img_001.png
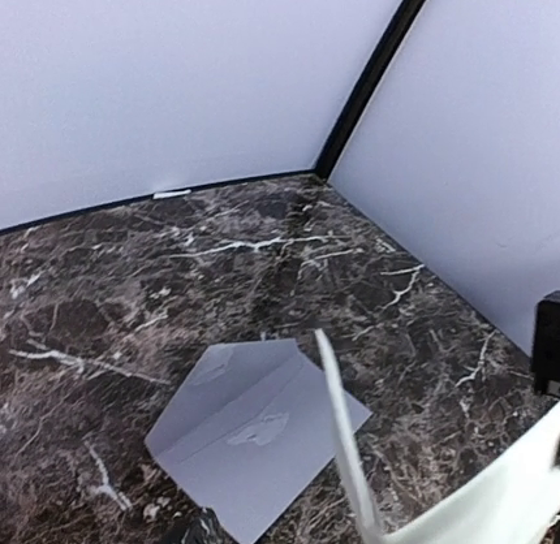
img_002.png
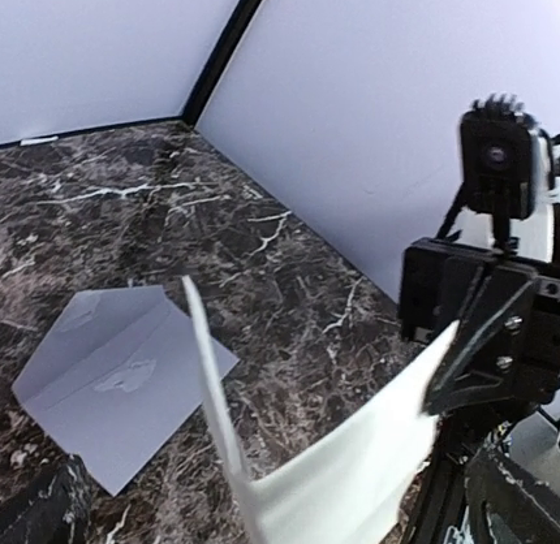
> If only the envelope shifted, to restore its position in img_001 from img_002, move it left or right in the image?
right
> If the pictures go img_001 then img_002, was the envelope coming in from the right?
yes
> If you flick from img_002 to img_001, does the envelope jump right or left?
right
